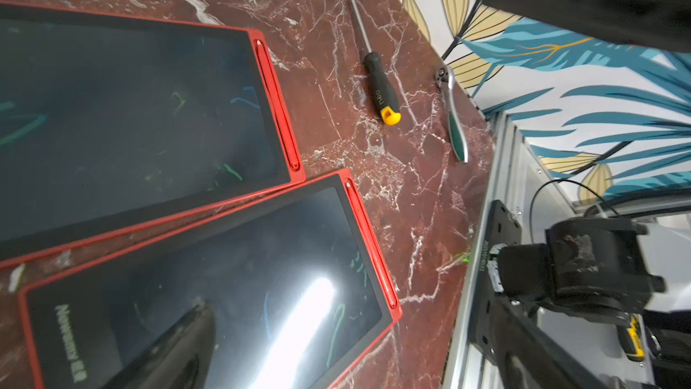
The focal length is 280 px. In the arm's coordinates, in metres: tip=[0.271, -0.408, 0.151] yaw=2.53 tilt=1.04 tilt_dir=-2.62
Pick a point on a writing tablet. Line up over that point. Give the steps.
Writing tablet: at (235, 272)
Going straight down, the gripper lands at: (240, 300)
Offset right in the image ≈ -0.006 m
Offset up in the image ≈ 0.016 m
Image right, in the arm's axes = (cos(yaw), sin(yaw)) = (cos(2.53), sin(2.53)) = (-0.819, 0.574)
Image up, in the arm's axes = (-sin(yaw), cos(yaw)) = (-0.574, -0.819)
Move = offset right · image right + offset up · image up = -0.006 · (-0.819, 0.574) + 0.016 · (-0.574, -0.819) = (-0.004, -0.017) m
Goal = tip + move = (0.271, -0.408) + (-0.004, -0.017) = (0.267, -0.425) m
Distance to move = √((-0.004)² + (-0.017)²) = 0.017 m
Lined up to begin with (within 0.02 m)? 0.017 < 0.02, so yes
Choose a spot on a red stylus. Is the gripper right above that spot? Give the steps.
Red stylus: at (370, 245)
Going straight down, the gripper lands at: (240, 300)
Offset right in the image ≈ 0.116 m
Offset up in the image ≈ 0.042 m
Image right, in the arm's axes = (cos(yaw), sin(yaw)) = (cos(2.53), sin(2.53)) = (-0.819, 0.574)
Image up, in the arm's axes = (-sin(yaw), cos(yaw)) = (-0.574, -0.819)
Move = offset right · image right + offset up · image up = 0.116 · (-0.819, 0.574) + 0.042 · (-0.574, -0.819) = (-0.119, 0.032) m
Goal = tip + move = (0.271, -0.408) + (-0.119, 0.032) = (0.152, -0.376) m
Distance to move = √((-0.119)² + 0.032²) = 0.123 m
Lined up (within 0.02 m)? 0.123 ≥ 0.02, so no
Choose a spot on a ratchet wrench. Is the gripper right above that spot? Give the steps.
Ratchet wrench: at (454, 117)
Going straight down, the gripper lands at: (240, 300)
Offset right in the image ≈ 0.269 m
Offset up in the image ≈ 0.222 m
Image right, in the arm's axes = (cos(yaw), sin(yaw)) = (cos(2.53), sin(2.53)) = (-0.819, 0.574)
Image up, in the arm's axes = (-sin(yaw), cos(yaw)) = (-0.574, -0.819)
Move = offset right · image right + offset up · image up = 0.269 · (-0.819, 0.574) + 0.222 · (-0.574, -0.819) = (-0.348, -0.027) m
Goal = tip + move = (0.271, -0.408) + (-0.348, -0.027) = (-0.077, -0.435) m
Distance to move = √((-0.348)² + (-0.027)²) = 0.349 m
Lined up (within 0.02 m)? 0.349 ≥ 0.02, so no
